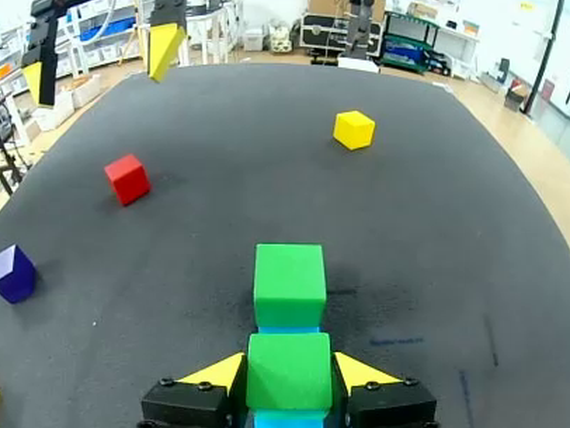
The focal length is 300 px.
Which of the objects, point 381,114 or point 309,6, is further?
point 309,6

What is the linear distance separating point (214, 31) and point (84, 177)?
8.667 ft

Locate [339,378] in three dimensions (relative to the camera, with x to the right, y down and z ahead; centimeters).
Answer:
(1.7, 5.2, 8.3)

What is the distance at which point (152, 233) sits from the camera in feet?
0.710

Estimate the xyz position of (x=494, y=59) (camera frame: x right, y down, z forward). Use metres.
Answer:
(3.145, -2.536, 3.271)

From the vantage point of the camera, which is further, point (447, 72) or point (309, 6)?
point (447, 72)

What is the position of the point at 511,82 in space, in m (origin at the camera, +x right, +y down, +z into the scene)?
(3.222, -2.075, 3.071)

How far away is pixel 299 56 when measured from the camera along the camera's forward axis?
10.510 ft

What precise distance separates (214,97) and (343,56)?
227.1 centimetres

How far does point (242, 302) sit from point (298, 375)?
96 millimetres

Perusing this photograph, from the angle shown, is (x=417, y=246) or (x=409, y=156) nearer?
(x=417, y=246)

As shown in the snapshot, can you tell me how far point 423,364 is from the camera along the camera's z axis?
148 millimetres

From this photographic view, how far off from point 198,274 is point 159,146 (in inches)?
7.25

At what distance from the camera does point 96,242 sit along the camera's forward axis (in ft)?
0.683

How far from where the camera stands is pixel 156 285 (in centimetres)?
18.3

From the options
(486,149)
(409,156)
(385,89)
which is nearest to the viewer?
(409,156)

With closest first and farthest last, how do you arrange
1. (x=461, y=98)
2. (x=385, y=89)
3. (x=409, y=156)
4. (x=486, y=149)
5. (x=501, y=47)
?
(x=409, y=156) < (x=486, y=149) < (x=385, y=89) < (x=461, y=98) < (x=501, y=47)

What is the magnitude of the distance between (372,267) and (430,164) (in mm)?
170

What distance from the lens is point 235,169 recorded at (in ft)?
0.906

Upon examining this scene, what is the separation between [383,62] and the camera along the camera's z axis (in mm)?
3221

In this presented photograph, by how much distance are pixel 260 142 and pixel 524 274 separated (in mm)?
292

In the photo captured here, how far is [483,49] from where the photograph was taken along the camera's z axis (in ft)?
10.613

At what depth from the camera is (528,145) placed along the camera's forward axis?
219.0cm
